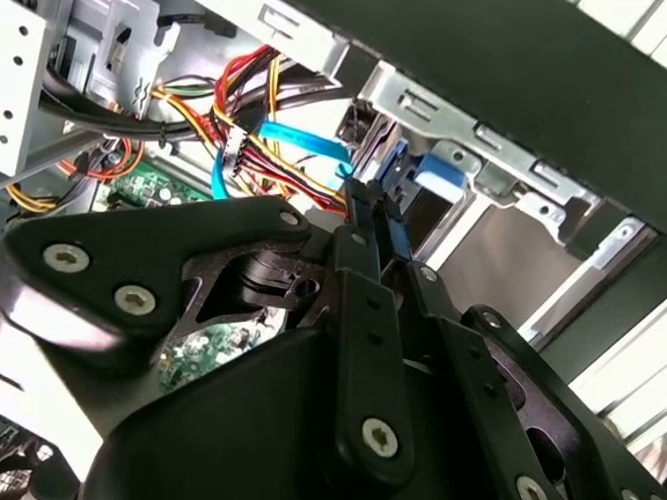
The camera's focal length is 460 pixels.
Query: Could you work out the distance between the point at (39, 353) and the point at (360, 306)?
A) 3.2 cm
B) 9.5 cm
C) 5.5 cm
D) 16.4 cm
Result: C
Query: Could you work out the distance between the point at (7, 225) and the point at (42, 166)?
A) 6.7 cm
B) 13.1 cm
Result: B
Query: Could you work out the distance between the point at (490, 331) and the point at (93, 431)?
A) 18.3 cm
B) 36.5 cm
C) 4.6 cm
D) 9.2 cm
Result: D
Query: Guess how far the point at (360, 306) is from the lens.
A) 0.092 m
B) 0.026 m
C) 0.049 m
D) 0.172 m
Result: A
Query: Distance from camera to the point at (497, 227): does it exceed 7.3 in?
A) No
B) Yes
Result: B
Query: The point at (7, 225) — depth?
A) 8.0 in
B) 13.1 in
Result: B
